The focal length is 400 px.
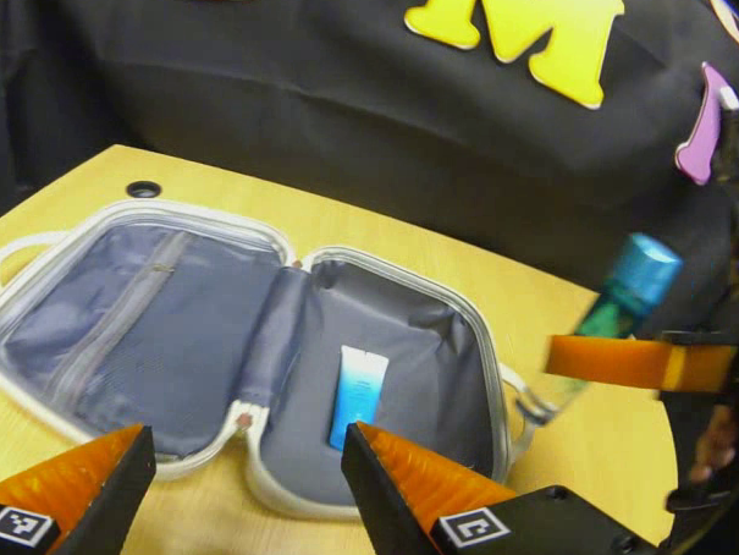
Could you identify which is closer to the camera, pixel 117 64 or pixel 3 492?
pixel 3 492

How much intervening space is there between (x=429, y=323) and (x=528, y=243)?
0.386m

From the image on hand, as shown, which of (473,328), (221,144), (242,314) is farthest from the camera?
(221,144)

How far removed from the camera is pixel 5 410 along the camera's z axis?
175mm

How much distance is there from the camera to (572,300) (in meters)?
0.700

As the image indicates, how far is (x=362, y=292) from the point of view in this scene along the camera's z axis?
16.99 inches

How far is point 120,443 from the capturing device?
0.105 m

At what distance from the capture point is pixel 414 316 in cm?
44.0

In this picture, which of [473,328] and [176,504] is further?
[473,328]

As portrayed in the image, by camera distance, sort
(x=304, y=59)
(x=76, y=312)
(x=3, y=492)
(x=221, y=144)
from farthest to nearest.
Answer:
1. (x=221, y=144)
2. (x=304, y=59)
3. (x=76, y=312)
4. (x=3, y=492)

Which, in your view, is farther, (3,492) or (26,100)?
(26,100)

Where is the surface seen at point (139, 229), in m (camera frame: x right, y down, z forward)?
(-0.224, -0.055, 0.331)

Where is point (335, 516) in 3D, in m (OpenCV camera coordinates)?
(-0.010, 0.185, 0.221)

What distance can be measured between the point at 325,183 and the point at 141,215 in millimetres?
344

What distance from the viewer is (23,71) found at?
0.374 metres

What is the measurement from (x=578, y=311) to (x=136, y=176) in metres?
0.817

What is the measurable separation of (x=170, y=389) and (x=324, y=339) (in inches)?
6.86

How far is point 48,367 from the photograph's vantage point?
0.188 m

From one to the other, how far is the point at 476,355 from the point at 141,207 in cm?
38.0

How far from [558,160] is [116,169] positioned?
73.1 cm

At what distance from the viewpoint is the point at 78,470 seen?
0.080 m

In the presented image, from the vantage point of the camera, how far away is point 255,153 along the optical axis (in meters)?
0.577

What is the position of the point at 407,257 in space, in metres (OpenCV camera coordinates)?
(0.059, -0.034, 0.593)
